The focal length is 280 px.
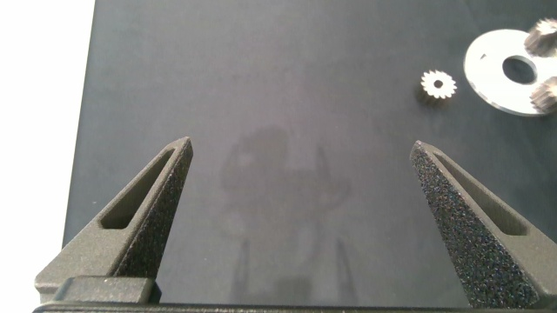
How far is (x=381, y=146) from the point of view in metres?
0.362

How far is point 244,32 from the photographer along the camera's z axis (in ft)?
1.437

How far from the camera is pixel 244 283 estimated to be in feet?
1.014

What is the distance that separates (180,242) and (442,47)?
0.453 metres

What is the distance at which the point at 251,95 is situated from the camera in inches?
15.59

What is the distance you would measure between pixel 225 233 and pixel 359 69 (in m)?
0.290

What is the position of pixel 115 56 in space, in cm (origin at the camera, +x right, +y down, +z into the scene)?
(-24.8, -15.1, 42.6)

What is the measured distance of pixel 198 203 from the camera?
1.126 ft

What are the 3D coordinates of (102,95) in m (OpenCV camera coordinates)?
(-0.252, -0.088, 0.402)

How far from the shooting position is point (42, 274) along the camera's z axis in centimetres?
6.4

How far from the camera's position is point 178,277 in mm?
313

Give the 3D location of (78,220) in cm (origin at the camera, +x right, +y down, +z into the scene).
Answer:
(-24.0, 7.7, 33.7)

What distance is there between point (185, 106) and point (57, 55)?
231mm

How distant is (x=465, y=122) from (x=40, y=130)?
1.884 feet

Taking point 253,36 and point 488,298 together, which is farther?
point 253,36

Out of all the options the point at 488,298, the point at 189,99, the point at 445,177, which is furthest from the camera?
the point at 189,99

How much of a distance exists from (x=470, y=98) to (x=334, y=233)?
267 mm

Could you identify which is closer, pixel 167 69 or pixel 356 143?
pixel 356 143

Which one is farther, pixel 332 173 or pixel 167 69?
pixel 167 69

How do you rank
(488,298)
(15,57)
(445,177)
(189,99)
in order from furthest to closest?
(15,57) → (189,99) → (445,177) → (488,298)

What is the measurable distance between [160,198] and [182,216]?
0.267 metres

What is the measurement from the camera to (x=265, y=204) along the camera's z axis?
1.117 feet

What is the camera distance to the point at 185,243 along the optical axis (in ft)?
1.070
